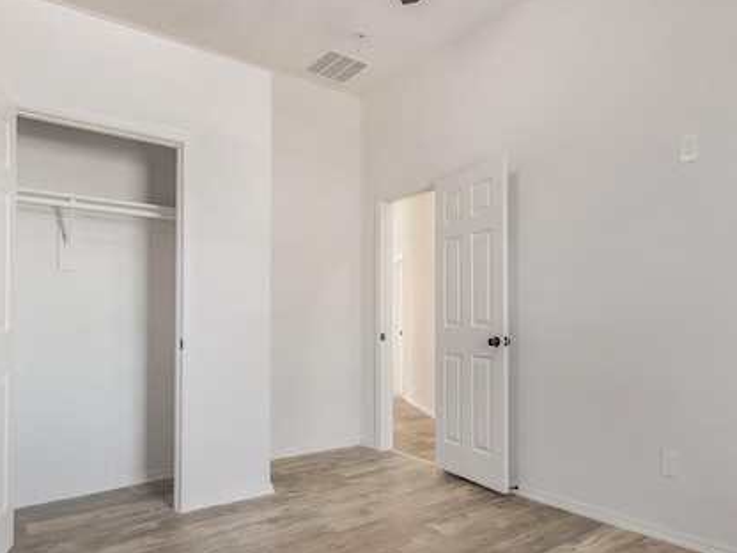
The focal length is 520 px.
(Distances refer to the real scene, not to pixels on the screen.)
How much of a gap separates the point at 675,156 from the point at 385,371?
2.59m

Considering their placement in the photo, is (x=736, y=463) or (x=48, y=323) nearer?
(x=736, y=463)

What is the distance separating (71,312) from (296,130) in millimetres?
2178

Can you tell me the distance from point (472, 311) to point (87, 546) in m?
2.44

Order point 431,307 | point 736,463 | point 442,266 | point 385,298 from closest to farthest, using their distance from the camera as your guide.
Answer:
point 736,463
point 442,266
point 385,298
point 431,307

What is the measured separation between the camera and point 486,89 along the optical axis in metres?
3.49

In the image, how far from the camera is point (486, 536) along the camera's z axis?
8.01 ft

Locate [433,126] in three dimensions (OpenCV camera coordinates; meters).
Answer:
(0.49, -1.10, 3.91)

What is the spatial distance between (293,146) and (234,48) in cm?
79

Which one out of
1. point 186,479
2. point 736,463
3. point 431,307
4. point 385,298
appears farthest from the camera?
point 431,307

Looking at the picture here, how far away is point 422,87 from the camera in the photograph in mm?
4032

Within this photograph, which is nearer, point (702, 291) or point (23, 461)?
point (702, 291)

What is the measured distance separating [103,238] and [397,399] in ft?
14.6

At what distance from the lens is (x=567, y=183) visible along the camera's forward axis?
2.96 meters

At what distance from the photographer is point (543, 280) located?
9.99 ft

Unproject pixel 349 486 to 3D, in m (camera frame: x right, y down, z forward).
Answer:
(-0.11, 1.36, 3.24)

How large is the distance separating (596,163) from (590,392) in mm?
1252

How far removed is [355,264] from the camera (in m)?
4.57

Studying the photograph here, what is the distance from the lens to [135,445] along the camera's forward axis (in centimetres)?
336

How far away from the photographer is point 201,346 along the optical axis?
298 cm

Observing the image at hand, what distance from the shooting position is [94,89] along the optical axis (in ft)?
9.22

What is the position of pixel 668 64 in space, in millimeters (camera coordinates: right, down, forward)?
(1479, -1031, 2560)

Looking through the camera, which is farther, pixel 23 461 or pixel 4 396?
pixel 23 461
